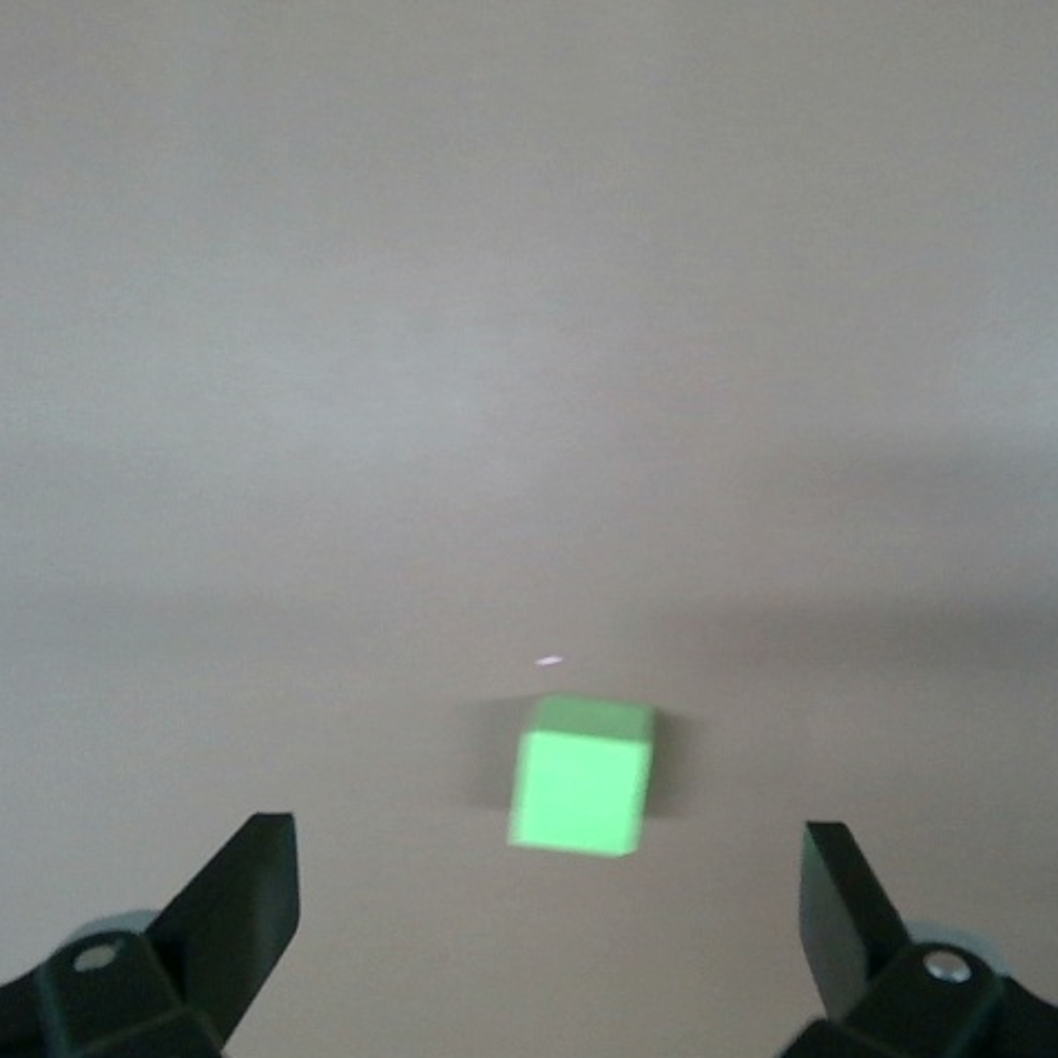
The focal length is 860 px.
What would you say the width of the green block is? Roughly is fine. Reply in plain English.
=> Side to side, the width of the green block is about 66 mm.
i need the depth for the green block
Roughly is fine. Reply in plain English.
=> As far as I can tell, the green block is 424 mm from the camera.
